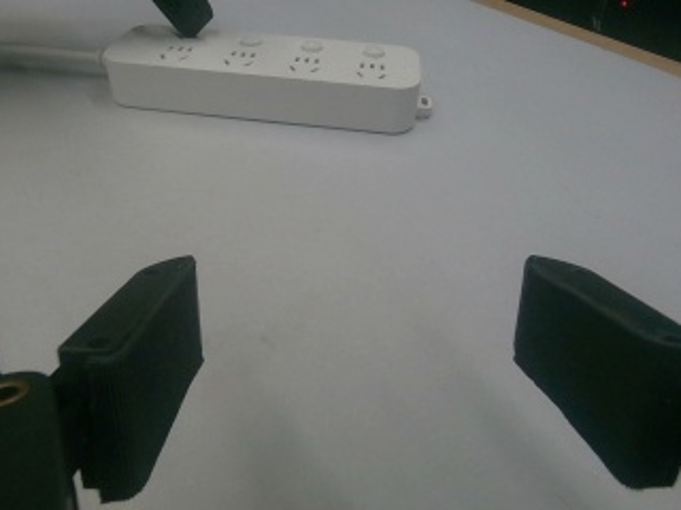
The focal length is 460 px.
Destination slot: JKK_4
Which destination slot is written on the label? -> JKK_4
What's the as-the-crow-flies distance from the power strip located at (x=269, y=69) to the point at (x=139, y=192)? -> 11.2 cm.
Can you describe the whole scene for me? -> A white power strip with four sockets lies on a pale tabletop, with its thick cable running off to the left. Two dark gripper fingers are spread open in the foreground with nothing between them. Another dark object reaches down from the top edge near the left end of the strip.
Depth to the power strip located at (x=269, y=69), please. -> 28.2 cm.
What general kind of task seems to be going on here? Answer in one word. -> Manipulation
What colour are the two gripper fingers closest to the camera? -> Very dark green, nearly black
Which is at a greater distance from the camera, the point at (x=139, y=192) or the point at (x=143, y=28)? -> The point at (x=143, y=28).
The point at (x=345, y=60) and the point at (x=79, y=279): which one is nearer to the camera? -> The point at (x=79, y=279).
